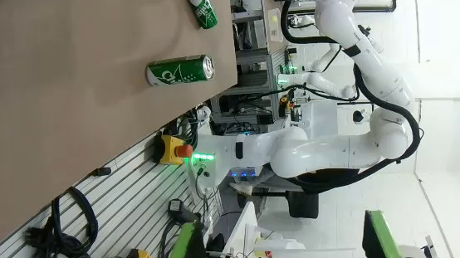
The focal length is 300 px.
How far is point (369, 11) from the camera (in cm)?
376.7
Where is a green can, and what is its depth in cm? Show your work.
Pixel: (191, 69)
Opposite edges: (178, 58), (181, 82)
Size in the image = √((181 - 178)² + (82 - 58)²) = 24 px
Physical size ≈ 4.7 cm
Depth = focal length · physical size / size in the image = 300 · 4.7 / 24 = 58.8 cm
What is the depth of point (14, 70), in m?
0.269
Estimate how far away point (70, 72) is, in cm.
37.0
